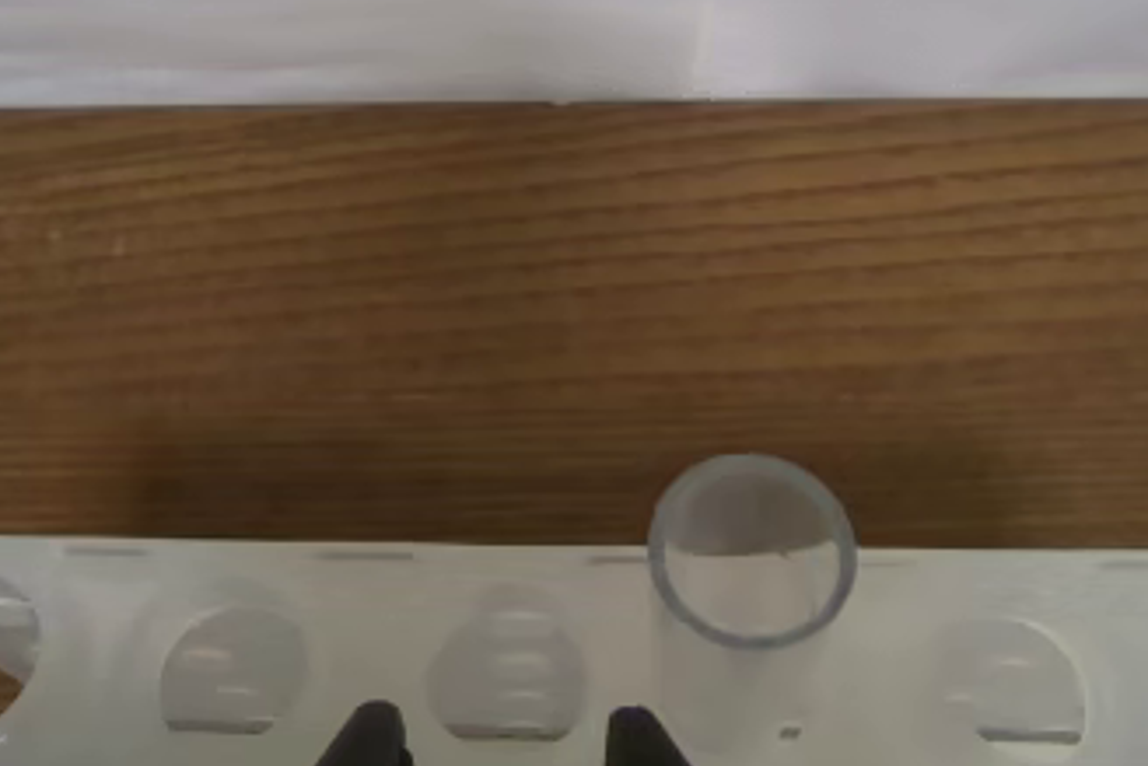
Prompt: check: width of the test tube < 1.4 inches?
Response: Yep

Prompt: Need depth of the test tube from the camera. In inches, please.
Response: 5 inches

